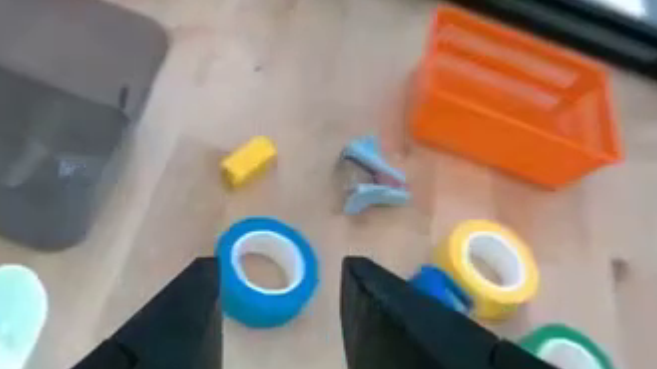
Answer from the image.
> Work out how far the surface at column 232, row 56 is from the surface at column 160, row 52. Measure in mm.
About 133 millimetres
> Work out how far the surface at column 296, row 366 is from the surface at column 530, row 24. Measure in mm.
About 451 millimetres
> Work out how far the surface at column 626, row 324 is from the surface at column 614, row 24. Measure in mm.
About 350 millimetres
